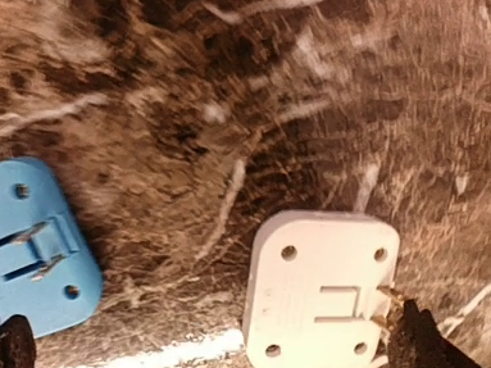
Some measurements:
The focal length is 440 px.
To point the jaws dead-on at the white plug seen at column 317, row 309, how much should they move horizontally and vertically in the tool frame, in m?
right 0.039 / down 0.039
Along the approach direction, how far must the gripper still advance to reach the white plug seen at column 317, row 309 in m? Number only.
0.042
